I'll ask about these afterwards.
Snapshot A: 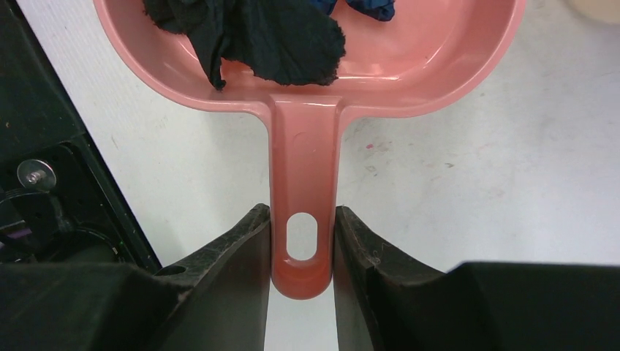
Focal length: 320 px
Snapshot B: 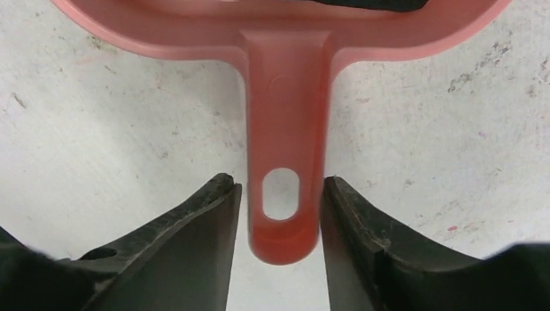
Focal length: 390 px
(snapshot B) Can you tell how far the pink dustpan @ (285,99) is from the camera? 0.118m
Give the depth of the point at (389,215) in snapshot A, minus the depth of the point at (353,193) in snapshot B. 0.177m
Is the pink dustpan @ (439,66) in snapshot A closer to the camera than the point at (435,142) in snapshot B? Yes
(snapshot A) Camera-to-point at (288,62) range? 0.109m
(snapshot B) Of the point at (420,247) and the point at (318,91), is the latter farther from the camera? Yes
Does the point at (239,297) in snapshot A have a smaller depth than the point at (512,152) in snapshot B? Yes
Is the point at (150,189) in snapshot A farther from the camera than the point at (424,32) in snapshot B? Yes
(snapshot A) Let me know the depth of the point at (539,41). 0.248m
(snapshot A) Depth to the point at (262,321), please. 0.127m
